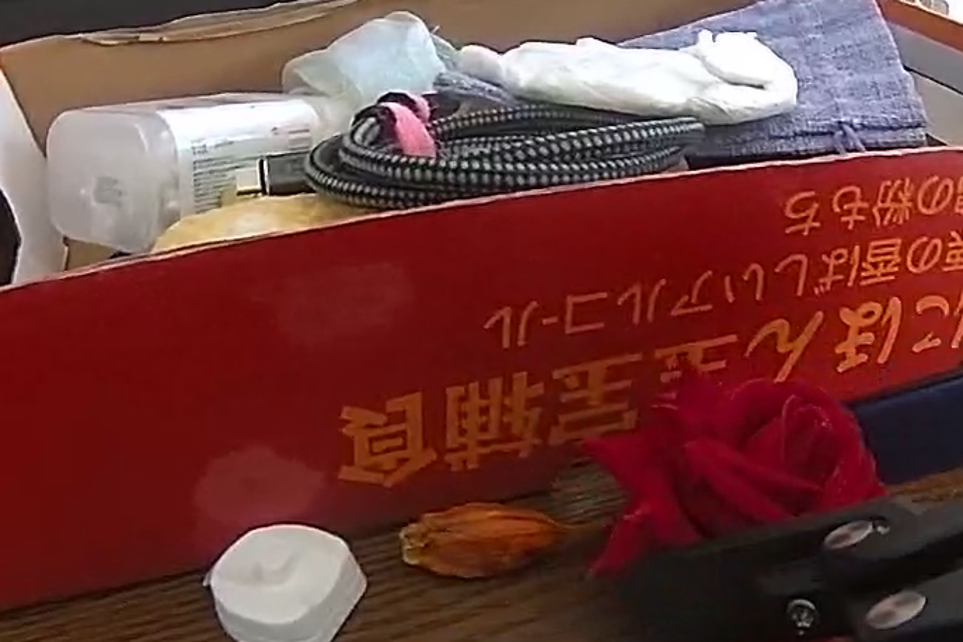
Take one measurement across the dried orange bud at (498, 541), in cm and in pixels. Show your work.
True size: about 3.2 cm
Opposite edges: (398, 541), (565, 541)
Size in the image = 565 - 398 = 167 px
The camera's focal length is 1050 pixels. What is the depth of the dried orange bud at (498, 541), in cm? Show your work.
Depth = focal length * true size / size in the image = 1050 * 3.2 / 167 = 20.1 cm
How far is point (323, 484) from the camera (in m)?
0.201
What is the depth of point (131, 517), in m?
0.190
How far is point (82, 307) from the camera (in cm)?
16.2
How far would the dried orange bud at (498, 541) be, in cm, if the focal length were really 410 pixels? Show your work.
Depth = focal length * true size / size in the image = 410 * 3.2 / 167 = 7.9 cm
